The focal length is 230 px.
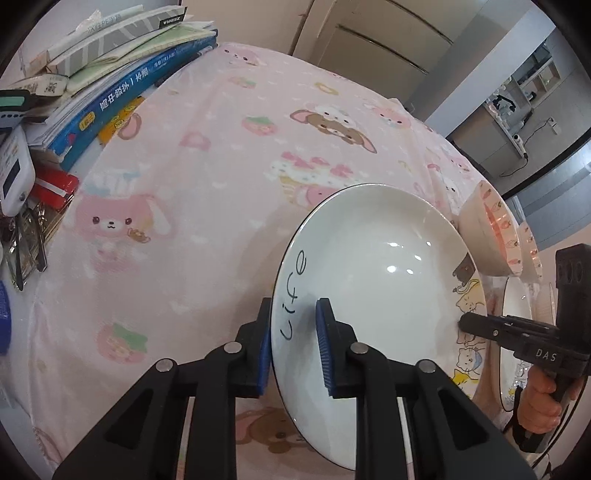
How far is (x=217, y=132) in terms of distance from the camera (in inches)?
6.31

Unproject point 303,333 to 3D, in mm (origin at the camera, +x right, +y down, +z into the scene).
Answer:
(5, 47, 115)

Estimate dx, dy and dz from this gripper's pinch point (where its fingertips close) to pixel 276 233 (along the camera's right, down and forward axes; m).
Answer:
(-0.011, -0.043, 0.015)

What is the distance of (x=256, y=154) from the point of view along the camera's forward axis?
0.17 metres

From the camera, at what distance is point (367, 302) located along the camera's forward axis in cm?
14.7

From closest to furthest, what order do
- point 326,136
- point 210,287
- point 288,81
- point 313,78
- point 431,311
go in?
point 210,287
point 431,311
point 326,136
point 288,81
point 313,78

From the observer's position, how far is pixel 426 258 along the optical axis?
175 millimetres

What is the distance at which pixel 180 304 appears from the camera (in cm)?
11.0

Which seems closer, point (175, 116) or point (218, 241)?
point (218, 241)

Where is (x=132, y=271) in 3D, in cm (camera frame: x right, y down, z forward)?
(-9.3, 1.4, 10.6)

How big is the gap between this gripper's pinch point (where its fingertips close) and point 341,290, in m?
0.03

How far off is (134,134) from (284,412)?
22.4cm

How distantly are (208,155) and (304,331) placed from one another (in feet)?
0.45

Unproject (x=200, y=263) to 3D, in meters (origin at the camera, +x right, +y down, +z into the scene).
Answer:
(-0.054, 0.010, 0.123)

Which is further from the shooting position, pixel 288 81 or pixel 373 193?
pixel 288 81

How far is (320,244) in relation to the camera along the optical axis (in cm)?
13.2

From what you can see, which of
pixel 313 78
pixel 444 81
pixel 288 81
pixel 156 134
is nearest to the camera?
pixel 156 134

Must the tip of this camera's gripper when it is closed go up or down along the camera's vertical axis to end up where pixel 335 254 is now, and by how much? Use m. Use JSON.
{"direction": "up", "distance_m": 0.030}

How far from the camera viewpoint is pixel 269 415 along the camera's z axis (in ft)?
0.33

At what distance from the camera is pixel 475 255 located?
18.3cm

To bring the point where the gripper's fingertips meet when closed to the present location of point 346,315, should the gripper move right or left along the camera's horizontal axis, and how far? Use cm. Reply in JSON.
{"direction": "right", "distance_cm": 3.4}

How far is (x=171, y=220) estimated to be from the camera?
0.12 meters

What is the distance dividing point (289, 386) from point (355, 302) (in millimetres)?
73

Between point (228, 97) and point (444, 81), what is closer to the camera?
point (228, 97)

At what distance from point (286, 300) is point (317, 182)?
10.4 cm

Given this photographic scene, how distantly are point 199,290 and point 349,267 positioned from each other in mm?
95

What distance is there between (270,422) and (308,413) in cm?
2.8
